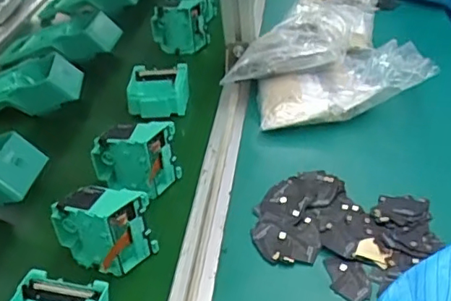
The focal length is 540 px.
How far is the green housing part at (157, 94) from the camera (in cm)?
71.1
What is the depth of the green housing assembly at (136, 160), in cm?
56.8
